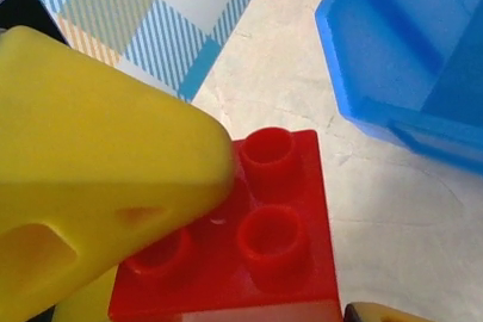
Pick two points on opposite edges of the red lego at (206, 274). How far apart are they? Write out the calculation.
Real size: about 3.2 cm
Opposite edges: (114, 287), (332, 257)
Apparent size = sqrt((332 - 114)^2 + (287 - 257)^2) = 220 px
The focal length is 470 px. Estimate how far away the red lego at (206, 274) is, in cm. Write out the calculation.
Depth = focal length * real size / apparent size = 470 * 3.2 / 220 = 6.8 cm
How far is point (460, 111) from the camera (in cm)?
29.8
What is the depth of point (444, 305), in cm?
25.9
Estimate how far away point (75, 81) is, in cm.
6.6
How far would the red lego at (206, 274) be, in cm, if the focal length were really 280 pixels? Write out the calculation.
Depth = focal length * real size / apparent size = 280 * 3.2 / 220 = 4.1 cm
